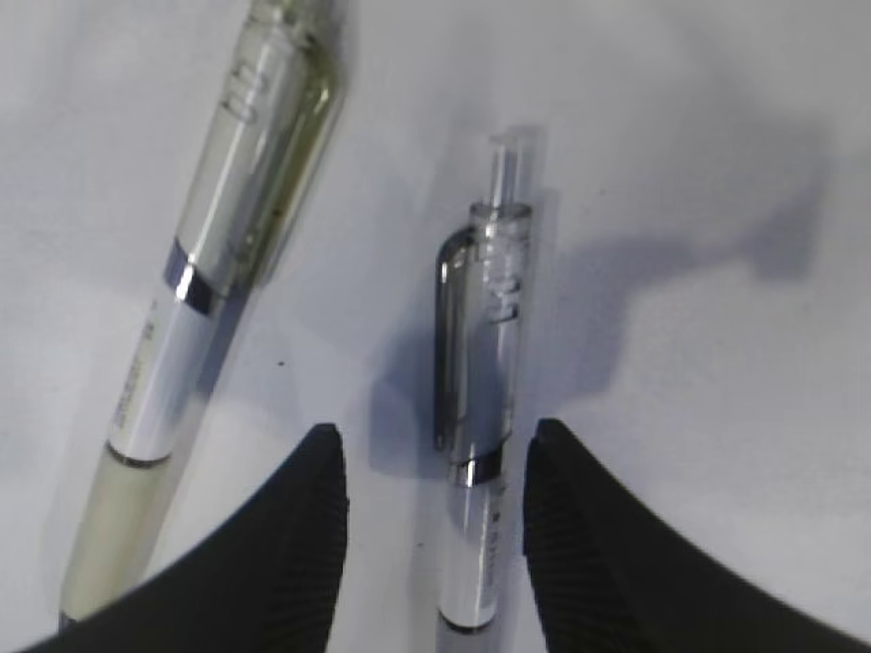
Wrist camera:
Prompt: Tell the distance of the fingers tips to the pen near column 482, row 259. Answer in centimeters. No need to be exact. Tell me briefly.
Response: The gap is 3 cm.

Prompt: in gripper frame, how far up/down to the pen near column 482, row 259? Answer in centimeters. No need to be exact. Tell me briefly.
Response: Go 3 cm up.

